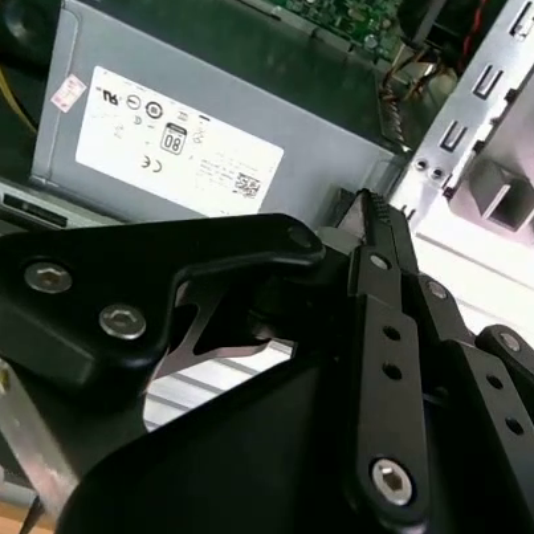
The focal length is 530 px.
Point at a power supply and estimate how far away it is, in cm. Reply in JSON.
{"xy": [198, 130], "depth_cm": 20.8}
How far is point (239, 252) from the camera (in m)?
0.103
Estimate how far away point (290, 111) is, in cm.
20.4
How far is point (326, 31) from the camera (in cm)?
32.5
